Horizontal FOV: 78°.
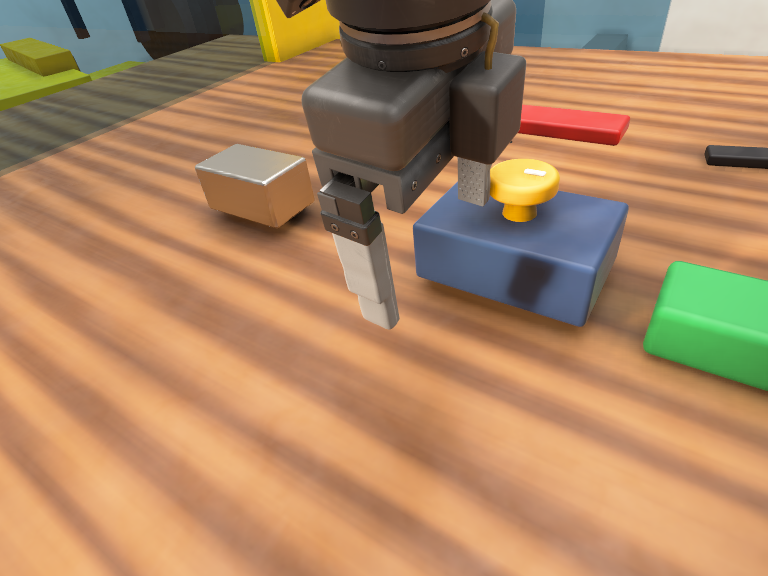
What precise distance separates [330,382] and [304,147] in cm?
40.8

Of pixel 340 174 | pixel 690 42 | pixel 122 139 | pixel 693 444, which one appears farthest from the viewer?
pixel 690 42

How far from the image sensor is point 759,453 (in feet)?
0.820

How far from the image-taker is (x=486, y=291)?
13.52 inches

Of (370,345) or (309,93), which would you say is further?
(370,345)

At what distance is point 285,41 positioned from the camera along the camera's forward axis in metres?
0.996

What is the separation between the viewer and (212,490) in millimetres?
266

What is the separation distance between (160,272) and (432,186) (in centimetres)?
28.5

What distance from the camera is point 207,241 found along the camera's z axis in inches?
18.60

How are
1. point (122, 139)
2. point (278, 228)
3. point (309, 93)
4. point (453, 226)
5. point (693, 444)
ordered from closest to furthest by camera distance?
1. point (309, 93)
2. point (693, 444)
3. point (453, 226)
4. point (278, 228)
5. point (122, 139)

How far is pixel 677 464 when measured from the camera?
0.820ft

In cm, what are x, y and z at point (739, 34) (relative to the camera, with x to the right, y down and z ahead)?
(237.8, -169.6, 318.2)

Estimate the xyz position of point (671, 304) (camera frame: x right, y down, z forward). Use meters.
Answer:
(0.172, 0.010, 0.285)

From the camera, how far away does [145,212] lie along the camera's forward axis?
0.534 m

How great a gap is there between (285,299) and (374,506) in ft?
0.626

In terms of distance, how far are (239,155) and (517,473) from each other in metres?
0.389

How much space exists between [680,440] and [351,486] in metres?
0.182

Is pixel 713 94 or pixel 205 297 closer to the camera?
pixel 205 297

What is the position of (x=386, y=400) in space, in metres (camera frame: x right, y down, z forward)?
(0.002, 0.071, 0.301)

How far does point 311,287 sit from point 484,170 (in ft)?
0.568

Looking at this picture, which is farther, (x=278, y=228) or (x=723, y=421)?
(x=278, y=228)

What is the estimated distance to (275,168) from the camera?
445mm

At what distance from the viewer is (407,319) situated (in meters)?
0.356
